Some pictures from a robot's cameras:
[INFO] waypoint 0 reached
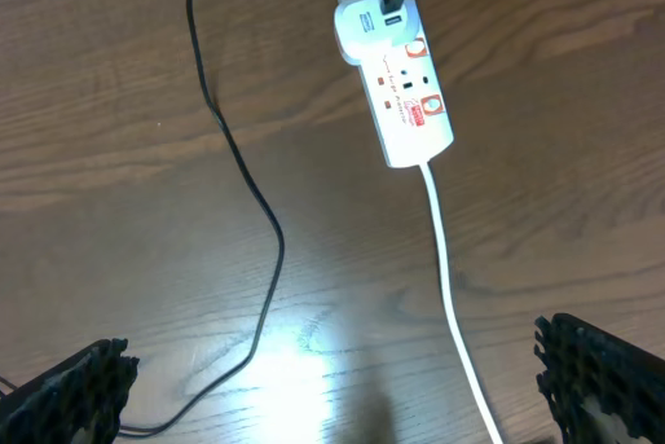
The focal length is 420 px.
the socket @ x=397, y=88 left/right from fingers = right by 70 millimeters
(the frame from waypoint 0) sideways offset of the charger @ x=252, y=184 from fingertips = left by 66 millimeters
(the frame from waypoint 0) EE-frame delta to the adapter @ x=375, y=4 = right by 45 millimeters; up by 81 millimeters; forward by 311 millimeters
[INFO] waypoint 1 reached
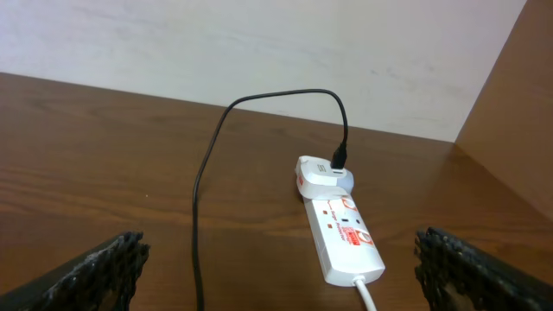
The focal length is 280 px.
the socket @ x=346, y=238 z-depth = 308 millimeters
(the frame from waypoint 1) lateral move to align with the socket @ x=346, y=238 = right by 79 millimeters
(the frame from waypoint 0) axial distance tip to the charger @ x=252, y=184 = 313 millimeters
